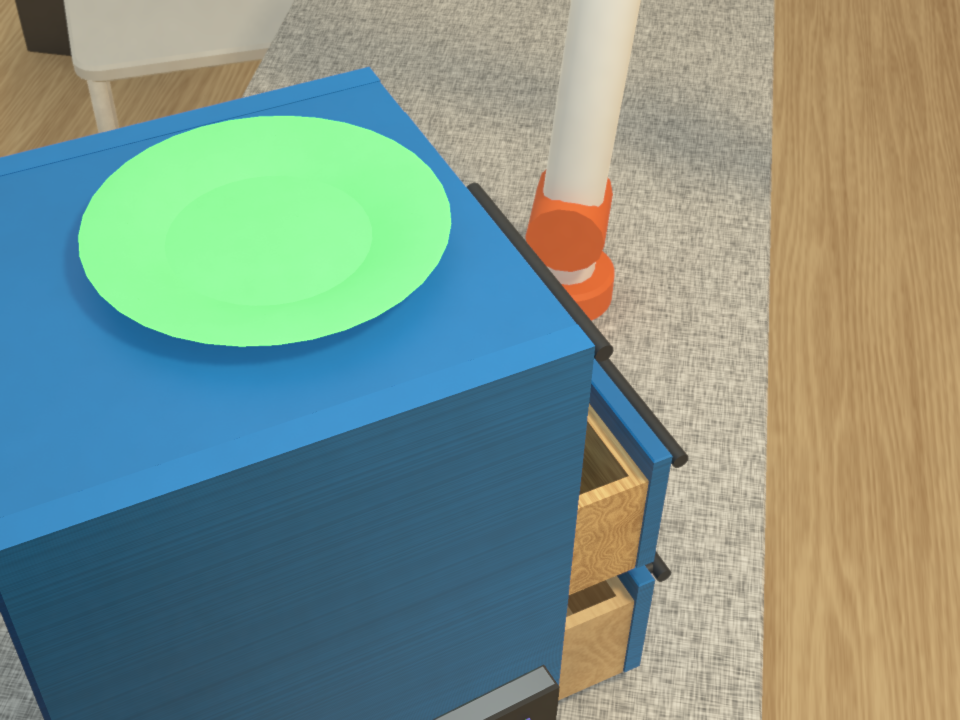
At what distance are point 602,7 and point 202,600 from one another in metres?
0.550

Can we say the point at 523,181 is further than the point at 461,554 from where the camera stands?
Yes

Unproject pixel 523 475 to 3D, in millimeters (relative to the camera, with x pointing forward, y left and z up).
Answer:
(632, -21, -55)

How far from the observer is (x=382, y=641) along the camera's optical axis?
26.34 inches

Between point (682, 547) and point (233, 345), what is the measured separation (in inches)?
19.57

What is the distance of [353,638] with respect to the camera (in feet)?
2.150

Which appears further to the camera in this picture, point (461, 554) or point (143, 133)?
point (143, 133)

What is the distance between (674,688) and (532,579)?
9.38 inches

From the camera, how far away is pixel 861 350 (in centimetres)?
230.5

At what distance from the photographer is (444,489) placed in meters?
0.610

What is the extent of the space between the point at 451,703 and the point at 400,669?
63 mm

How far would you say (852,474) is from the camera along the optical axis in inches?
82.62

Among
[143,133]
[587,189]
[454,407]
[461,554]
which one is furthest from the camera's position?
[587,189]

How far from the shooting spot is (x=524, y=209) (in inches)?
49.51

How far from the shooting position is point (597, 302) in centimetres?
112.9

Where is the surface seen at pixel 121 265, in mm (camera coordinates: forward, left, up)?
(610, 166, 44)

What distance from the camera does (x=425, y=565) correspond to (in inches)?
25.31
